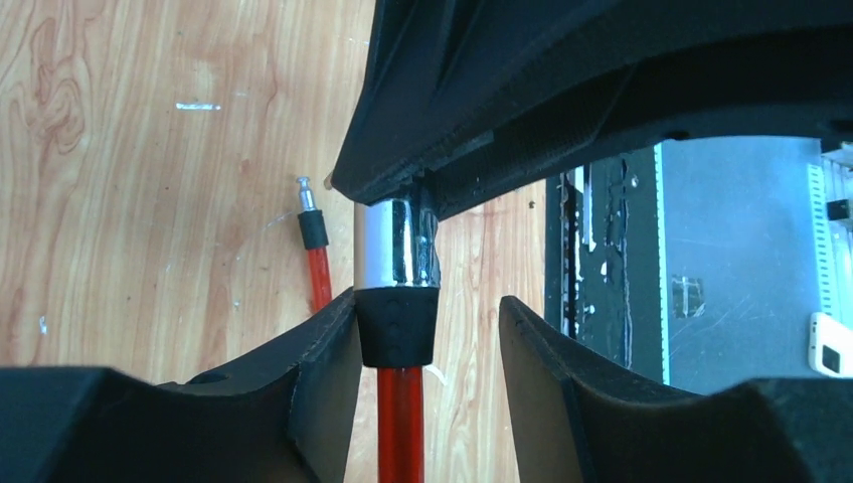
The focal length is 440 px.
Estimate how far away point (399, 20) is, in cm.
10.8
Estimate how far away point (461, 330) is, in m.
0.355
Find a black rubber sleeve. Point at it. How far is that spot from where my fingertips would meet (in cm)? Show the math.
Where the fingertips would meet: at (432, 300), depth: about 14.9 cm
Black rubber sleeve: at (395, 311), depth: about 11.5 cm
Forward = object depth - fingertip depth = 11.5 - 14.9 = -3.4 cm
Right of the fingertips: about -0.9 cm
Down from the fingertips: about -0.1 cm
Straight-line distance = sqrt(forward^2 + right^2 + down^2) = sqrt((-3.4)^2 + (-0.9)^2 + (-0.1)^2) = 3.5 cm
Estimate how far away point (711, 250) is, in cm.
51.5
